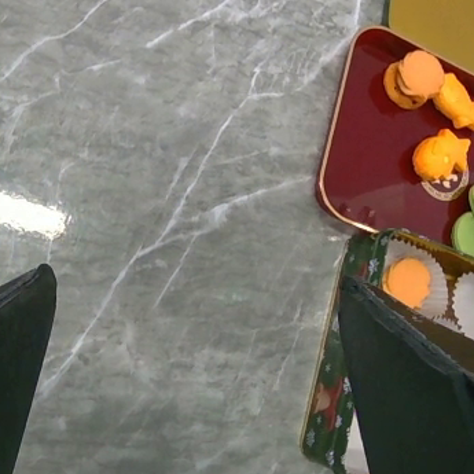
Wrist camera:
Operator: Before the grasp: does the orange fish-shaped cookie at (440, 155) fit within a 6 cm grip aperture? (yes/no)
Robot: yes
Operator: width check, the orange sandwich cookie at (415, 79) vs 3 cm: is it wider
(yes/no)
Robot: yes
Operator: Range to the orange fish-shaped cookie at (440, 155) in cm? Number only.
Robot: 43.4
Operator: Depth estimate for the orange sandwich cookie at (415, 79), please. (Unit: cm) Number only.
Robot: 42.9
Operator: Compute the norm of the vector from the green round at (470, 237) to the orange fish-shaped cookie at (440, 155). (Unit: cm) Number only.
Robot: 7.3
